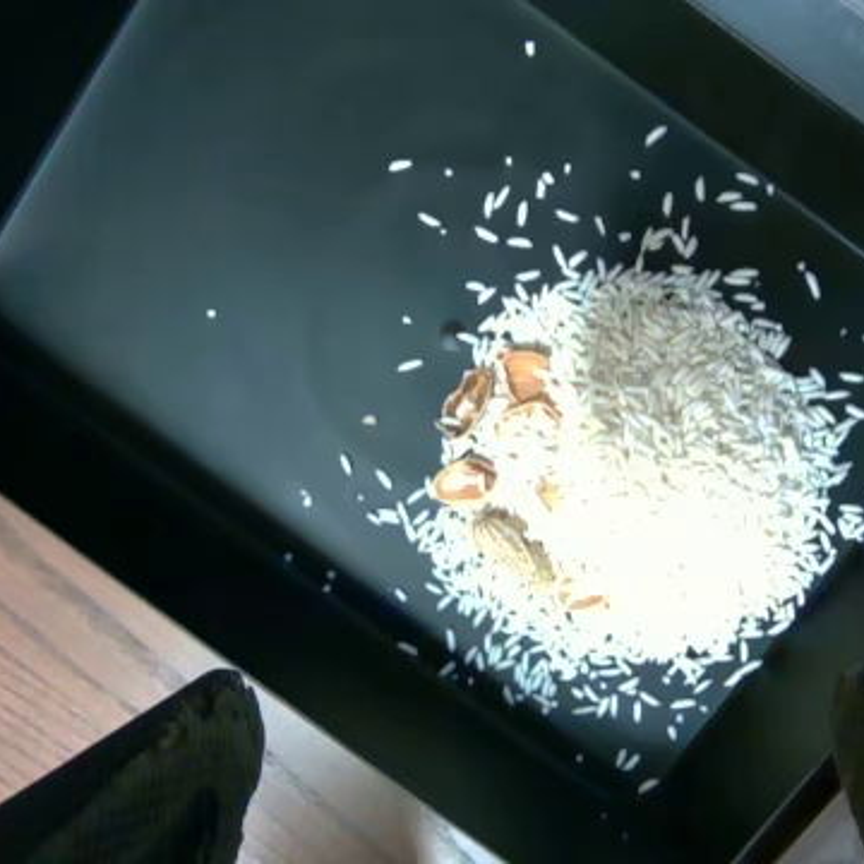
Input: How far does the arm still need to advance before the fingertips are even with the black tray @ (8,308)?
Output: around 147 mm
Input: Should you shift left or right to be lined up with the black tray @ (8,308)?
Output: left
